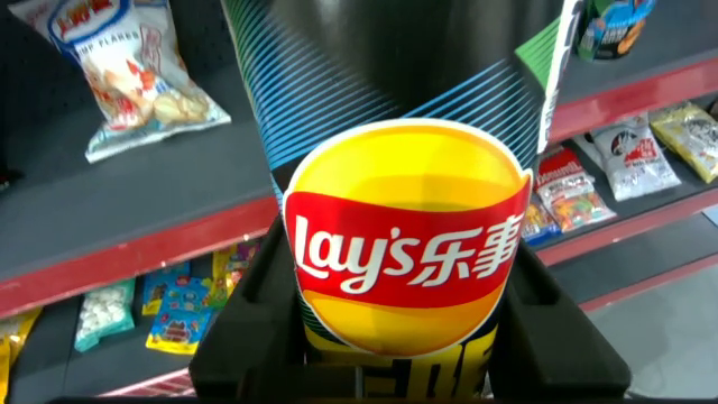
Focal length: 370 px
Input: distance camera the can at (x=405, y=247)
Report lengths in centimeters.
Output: Around 5cm.
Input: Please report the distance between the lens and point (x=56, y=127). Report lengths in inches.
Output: That's 21in.
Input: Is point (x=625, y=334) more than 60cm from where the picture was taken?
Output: yes
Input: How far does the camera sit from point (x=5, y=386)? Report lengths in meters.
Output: 0.73m or so.
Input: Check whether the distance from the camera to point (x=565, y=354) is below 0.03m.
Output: no
